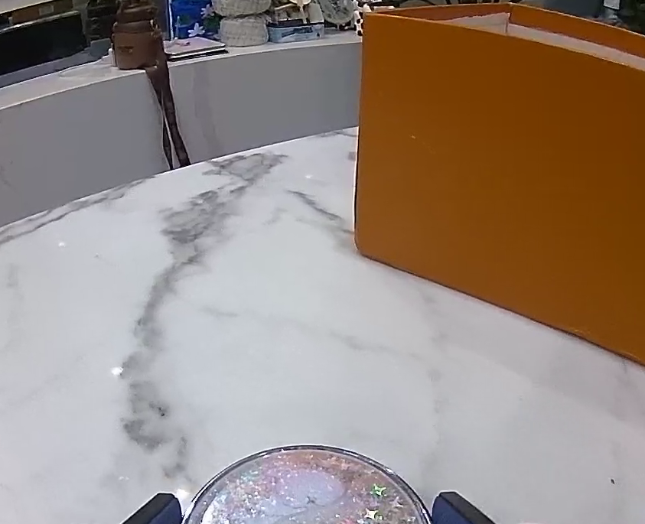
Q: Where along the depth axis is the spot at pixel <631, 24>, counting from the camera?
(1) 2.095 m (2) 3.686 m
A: 1
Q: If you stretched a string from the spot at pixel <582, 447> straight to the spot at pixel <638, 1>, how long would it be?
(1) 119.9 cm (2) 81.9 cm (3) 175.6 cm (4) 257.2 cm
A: 4
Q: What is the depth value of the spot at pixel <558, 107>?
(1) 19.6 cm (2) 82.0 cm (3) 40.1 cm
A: 1
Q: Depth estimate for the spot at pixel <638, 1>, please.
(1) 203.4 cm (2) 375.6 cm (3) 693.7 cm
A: 1
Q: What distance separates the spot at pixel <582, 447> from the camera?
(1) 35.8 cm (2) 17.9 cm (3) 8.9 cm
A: 2
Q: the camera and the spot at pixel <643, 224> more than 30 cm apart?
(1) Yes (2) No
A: 2
